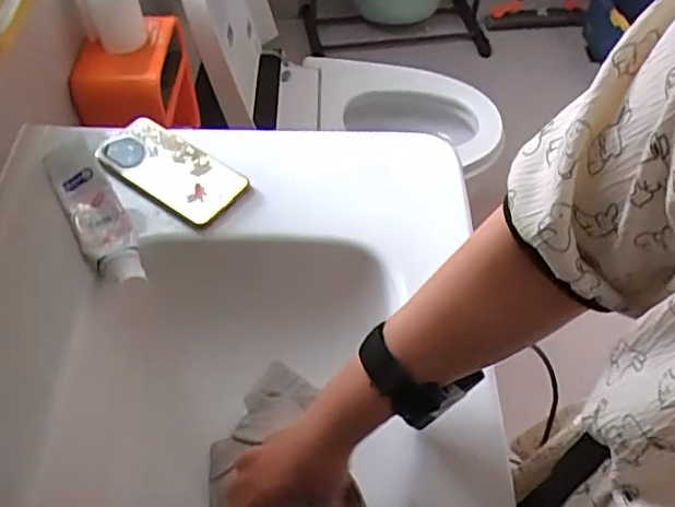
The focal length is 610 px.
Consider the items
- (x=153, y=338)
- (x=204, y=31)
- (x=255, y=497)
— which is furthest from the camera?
(x=204, y=31)

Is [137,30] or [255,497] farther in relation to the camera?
[137,30]

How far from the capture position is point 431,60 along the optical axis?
6.665ft

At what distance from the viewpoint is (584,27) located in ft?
7.327

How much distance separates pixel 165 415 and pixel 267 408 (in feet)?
0.364

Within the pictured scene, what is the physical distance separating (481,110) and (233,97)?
0.563 metres

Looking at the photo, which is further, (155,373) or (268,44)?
(268,44)

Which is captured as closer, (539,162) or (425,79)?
(539,162)

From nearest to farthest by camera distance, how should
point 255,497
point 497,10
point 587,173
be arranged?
point 587,173 → point 255,497 → point 497,10

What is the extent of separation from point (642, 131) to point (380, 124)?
125.7 cm

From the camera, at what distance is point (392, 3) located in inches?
82.08

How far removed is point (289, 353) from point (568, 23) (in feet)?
7.052

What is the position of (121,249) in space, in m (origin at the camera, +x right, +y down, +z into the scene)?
(-0.202, -0.004, 0.576)

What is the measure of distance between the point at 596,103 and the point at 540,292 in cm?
12.5

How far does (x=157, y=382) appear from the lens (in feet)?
2.047

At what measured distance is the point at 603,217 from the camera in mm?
301

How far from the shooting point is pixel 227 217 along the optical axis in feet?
2.011

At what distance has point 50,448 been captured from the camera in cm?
59.2

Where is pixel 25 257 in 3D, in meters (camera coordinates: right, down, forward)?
(-0.294, 0.004, 0.580)

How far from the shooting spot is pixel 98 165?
63.6cm

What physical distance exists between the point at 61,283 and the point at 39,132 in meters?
0.181

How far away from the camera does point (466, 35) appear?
2.168 meters

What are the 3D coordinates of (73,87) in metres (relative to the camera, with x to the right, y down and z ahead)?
(-0.339, -0.213, 0.790)
